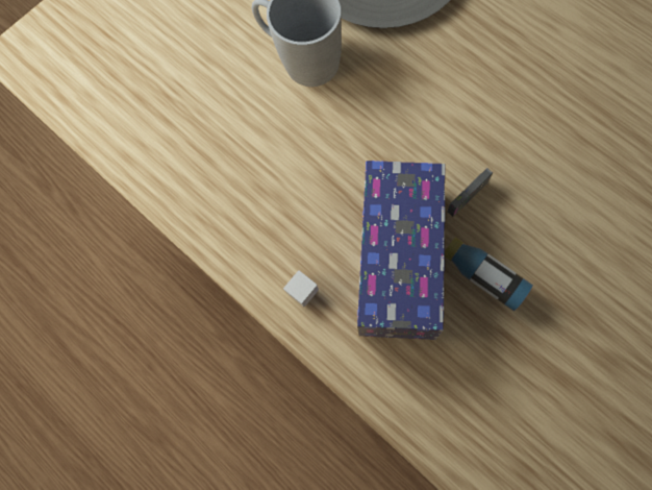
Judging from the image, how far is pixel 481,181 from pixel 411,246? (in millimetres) 155
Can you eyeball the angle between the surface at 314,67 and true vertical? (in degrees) 4
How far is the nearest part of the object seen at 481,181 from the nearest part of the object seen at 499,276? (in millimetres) 36
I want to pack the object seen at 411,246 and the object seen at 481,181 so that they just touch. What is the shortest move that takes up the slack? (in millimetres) 13
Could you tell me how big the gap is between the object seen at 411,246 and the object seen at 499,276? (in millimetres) 5
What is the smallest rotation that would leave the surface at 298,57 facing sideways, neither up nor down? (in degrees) 2
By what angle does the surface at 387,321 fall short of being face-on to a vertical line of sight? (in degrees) 2
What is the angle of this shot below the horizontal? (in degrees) 73
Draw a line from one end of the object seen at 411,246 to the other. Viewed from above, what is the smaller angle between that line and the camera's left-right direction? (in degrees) 86
